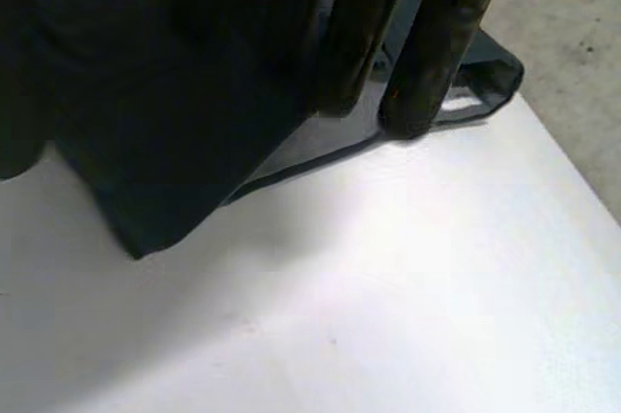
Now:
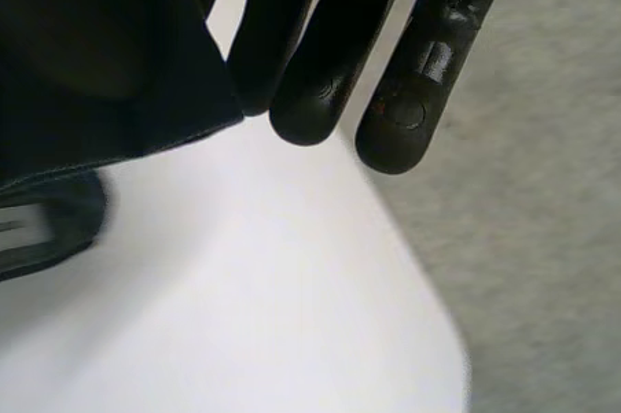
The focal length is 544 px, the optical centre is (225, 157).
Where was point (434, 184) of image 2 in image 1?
out of view
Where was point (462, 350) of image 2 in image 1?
out of view
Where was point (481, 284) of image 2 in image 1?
out of view
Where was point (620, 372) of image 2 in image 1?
out of view
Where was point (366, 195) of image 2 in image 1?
out of view
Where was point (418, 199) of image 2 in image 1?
out of view
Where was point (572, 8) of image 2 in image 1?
out of view
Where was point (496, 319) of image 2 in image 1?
out of view
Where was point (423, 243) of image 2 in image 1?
out of view
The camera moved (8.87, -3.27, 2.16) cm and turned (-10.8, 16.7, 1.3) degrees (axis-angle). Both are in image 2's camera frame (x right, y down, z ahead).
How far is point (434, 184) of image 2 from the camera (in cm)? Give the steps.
In image 1: out of view, so can't triangulate
Depth by eye ≈ 59.0 cm
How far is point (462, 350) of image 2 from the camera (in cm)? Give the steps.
In image 1: out of view, so can't triangulate
Depth by eye ≈ 62.4 cm
